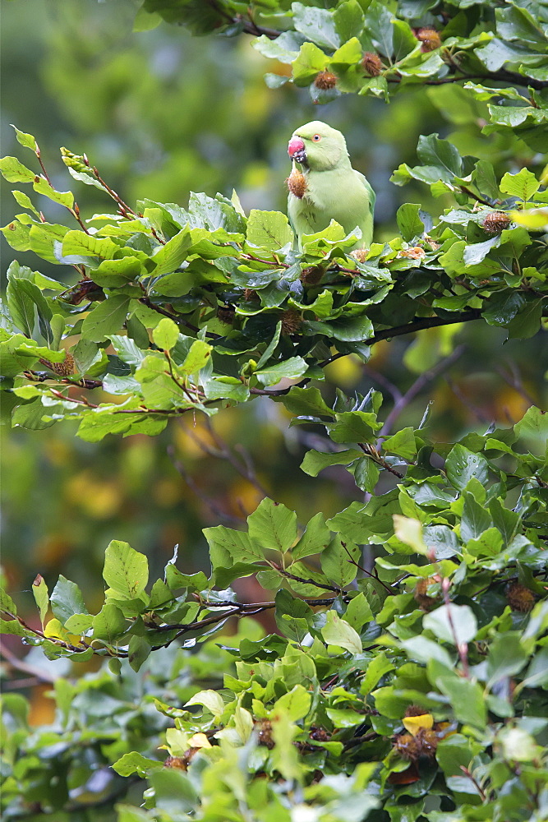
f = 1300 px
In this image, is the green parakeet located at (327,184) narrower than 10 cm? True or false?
true
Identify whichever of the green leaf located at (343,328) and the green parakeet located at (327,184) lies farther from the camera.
Of the green leaf located at (343,328) and the green parakeet located at (327,184), the one sitting further away is the green parakeet.
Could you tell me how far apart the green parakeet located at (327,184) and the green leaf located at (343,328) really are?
The distance separating the green parakeet located at (327,184) and the green leaf located at (343,328) is roughly 30.3 cm.
